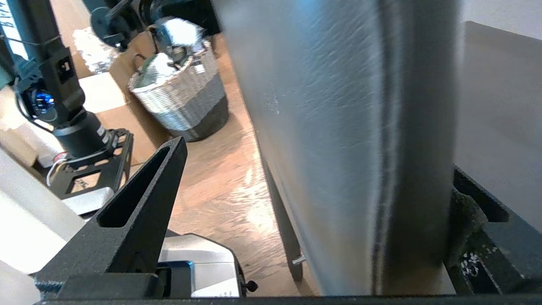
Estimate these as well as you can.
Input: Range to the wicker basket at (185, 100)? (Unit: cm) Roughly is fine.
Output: 123 centimeters.
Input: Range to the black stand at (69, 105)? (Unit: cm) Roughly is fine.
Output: 53 centimeters.
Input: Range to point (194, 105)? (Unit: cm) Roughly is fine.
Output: 128 centimeters.
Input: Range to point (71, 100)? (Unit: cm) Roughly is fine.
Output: 53 centimeters.
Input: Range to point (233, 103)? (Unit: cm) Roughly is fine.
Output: 164 centimeters.
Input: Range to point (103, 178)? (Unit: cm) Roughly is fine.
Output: 55 centimeters.
